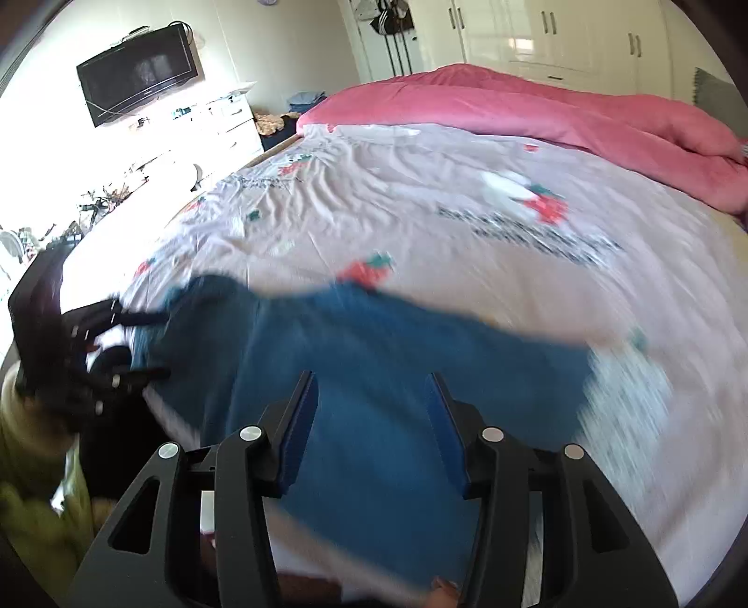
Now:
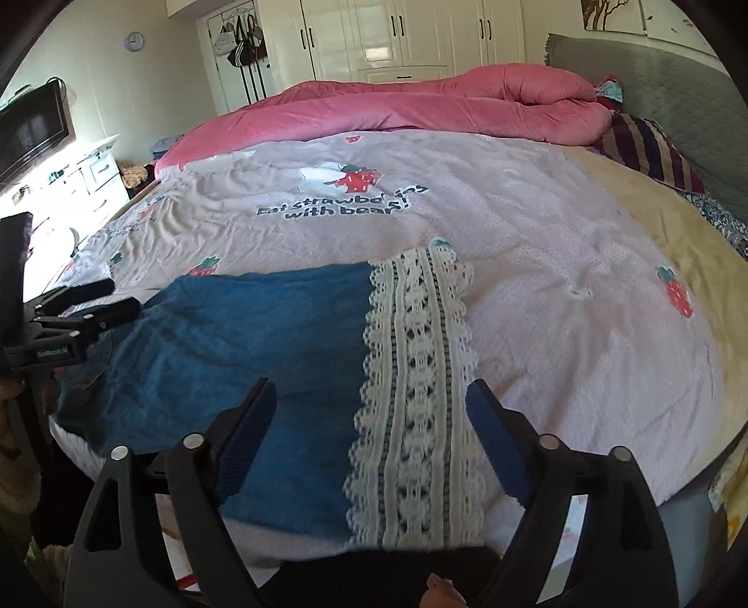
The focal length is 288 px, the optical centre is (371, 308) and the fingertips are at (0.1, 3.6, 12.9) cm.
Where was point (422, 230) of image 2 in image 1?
[620, 305]
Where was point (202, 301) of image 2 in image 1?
[394, 333]
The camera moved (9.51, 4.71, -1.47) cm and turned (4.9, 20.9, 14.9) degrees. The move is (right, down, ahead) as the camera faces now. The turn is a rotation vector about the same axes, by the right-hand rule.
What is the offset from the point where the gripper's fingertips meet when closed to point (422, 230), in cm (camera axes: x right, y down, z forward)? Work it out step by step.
In image 1: (620, 305)
Lens distortion: too large to triangulate
Estimated depth ≈ 29.4 cm
Right of the camera ≈ 5.4 cm
Down from the camera ≈ -8.3 cm
From the fingertips = (right, down, depth) - fingertips = (5.4, -8.3, 29.4) - (0.1, 3.6, 12.9) = (5.3, -11.9, 16.5) cm
Would the fingertips close on that exact spot? no
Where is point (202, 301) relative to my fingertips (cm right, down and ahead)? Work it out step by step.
In image 1: (394, 333)
Lens distortion: too large to triangulate
Estimated depth ≈ 25.2 cm
Right of the camera ≈ -16.8 cm
Down from the camera ≈ -0.7 cm
From the fingertips = (right, down, depth) - fingertips = (-16.8, -0.7, 25.2) - (0.1, 3.6, 12.9) = (-16.9, -4.3, 12.3) cm
Would the fingertips close on that exact spot? no
